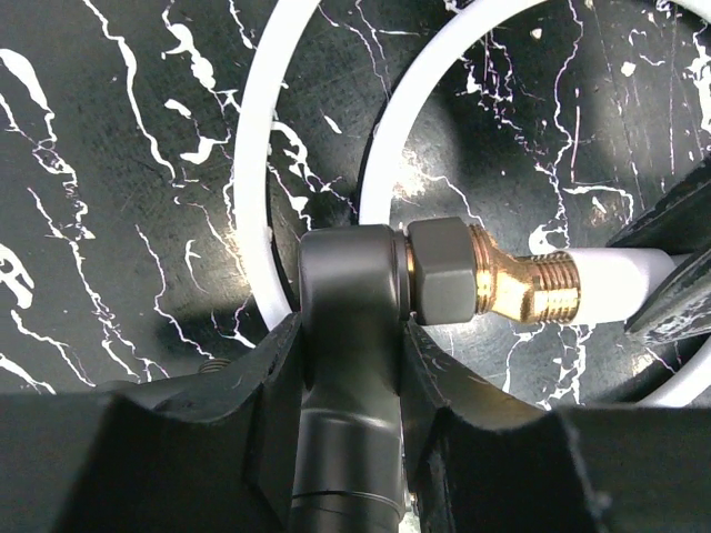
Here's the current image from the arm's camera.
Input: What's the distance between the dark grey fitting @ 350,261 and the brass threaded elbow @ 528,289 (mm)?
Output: 48 millimetres
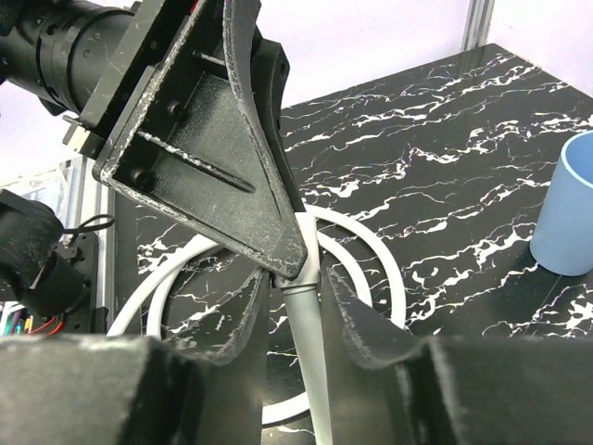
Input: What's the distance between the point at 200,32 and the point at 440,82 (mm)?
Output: 592 millimetres
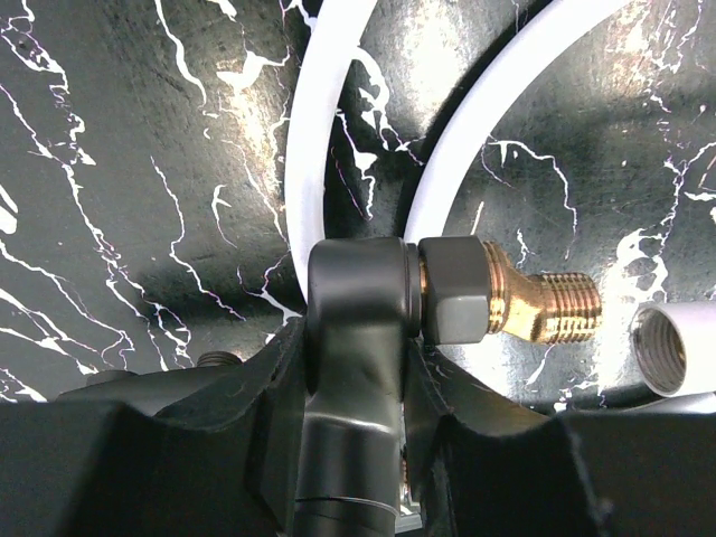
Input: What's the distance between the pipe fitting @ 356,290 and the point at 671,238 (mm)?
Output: 160 millimetres
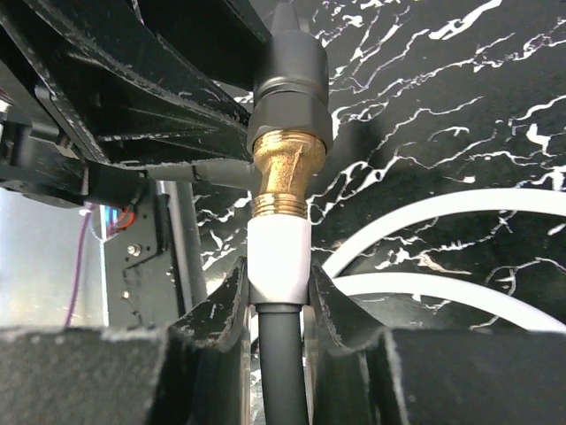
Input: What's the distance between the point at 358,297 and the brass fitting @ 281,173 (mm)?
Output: 181 millimetres
